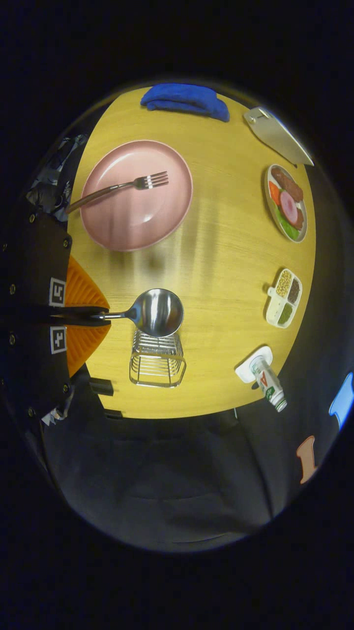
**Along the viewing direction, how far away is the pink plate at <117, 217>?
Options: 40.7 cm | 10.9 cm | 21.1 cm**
21.1 cm

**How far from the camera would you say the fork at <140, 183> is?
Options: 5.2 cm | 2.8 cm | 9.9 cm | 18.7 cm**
18.7 cm

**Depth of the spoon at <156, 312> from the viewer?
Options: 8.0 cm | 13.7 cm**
13.7 cm

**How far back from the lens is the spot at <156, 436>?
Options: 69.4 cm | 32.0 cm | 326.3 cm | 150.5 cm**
69.4 cm

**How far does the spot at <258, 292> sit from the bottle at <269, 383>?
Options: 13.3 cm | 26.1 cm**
26.1 cm

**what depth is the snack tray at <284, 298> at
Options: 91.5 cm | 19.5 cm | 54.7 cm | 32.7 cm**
32.7 cm

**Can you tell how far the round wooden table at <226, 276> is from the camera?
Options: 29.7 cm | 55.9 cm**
29.7 cm

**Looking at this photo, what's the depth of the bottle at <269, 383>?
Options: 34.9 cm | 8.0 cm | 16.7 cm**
34.9 cm

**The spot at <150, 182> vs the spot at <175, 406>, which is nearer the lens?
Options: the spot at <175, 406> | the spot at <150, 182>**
the spot at <150, 182>

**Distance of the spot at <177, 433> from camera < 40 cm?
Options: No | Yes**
No

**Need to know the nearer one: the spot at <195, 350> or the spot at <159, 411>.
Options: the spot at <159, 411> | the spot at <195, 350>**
the spot at <195, 350>

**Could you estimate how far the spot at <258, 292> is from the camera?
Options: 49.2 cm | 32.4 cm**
32.4 cm

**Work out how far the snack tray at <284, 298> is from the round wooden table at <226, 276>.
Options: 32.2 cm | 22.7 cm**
22.7 cm

